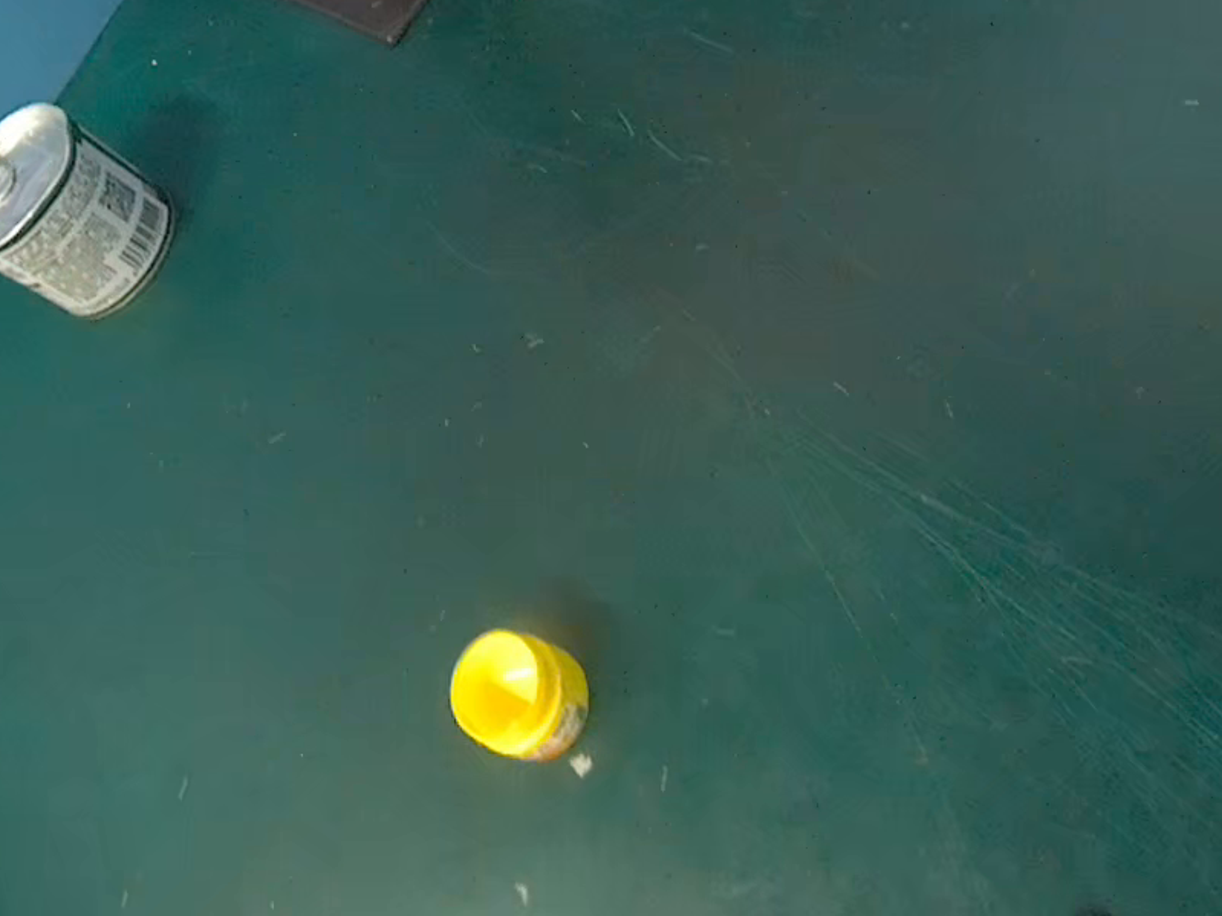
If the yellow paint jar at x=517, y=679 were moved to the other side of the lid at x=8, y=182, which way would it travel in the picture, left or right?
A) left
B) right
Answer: A
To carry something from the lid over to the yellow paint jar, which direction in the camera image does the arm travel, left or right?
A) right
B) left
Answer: A
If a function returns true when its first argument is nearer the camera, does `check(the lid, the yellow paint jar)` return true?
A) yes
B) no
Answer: B
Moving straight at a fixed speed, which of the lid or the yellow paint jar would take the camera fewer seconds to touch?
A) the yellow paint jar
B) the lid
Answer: A
